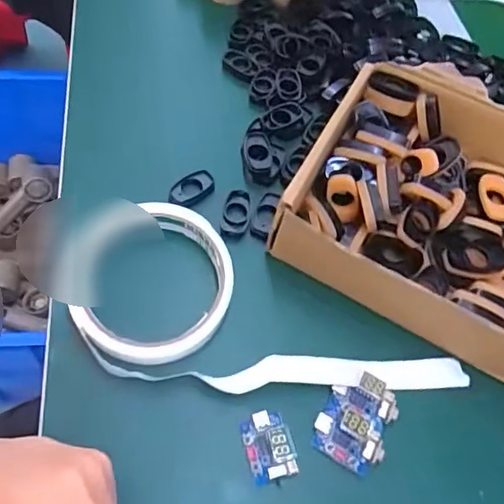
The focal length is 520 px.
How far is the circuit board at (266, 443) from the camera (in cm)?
25.4
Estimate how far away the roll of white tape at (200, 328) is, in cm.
29.6
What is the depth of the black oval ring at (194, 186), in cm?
34.1
